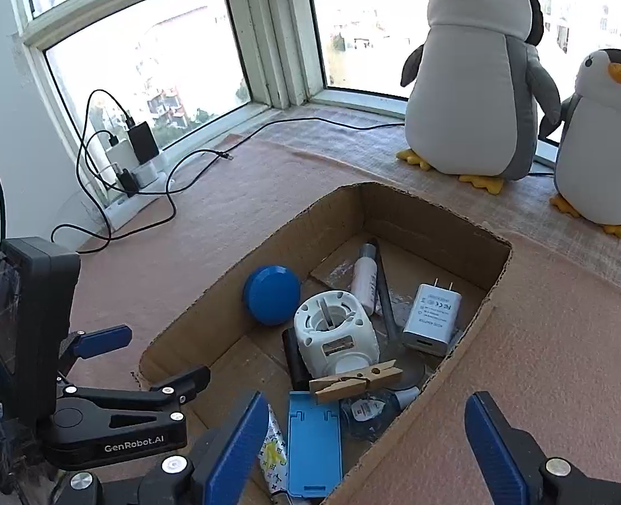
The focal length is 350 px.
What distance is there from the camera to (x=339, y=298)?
25.3 cm

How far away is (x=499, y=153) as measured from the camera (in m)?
0.360

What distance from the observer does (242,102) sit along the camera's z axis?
2.334ft

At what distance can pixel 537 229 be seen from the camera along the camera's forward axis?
0.327 meters

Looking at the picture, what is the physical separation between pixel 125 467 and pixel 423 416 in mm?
259

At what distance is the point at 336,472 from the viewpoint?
189mm

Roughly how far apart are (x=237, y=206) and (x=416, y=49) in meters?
0.324

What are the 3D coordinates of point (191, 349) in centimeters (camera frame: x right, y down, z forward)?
(-10.0, 7.6, 26.7)

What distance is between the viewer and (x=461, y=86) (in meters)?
0.344

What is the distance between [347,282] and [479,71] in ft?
0.916

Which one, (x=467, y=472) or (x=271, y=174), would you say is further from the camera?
(x=271, y=174)

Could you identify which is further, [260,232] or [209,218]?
[209,218]

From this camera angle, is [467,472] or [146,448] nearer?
[146,448]

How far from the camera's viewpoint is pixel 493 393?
0.706ft

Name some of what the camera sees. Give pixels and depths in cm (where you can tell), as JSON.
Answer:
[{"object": "tube", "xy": [365, 274], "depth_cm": 29.0}, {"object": "blue disc", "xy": [272, 294], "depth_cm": 28.6}, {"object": "cardboard box", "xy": [493, 274]}, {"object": "wooden clothespin", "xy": [357, 379], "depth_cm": 20.7}, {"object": "white charger", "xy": [432, 317], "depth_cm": 24.1}, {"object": "blue phone stand", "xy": [315, 443], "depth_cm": 20.7}]

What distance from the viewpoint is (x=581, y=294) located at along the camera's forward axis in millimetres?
253

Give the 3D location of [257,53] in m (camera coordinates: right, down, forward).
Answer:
(-0.124, -0.415, 0.633)

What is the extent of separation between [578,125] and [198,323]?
42.4 centimetres
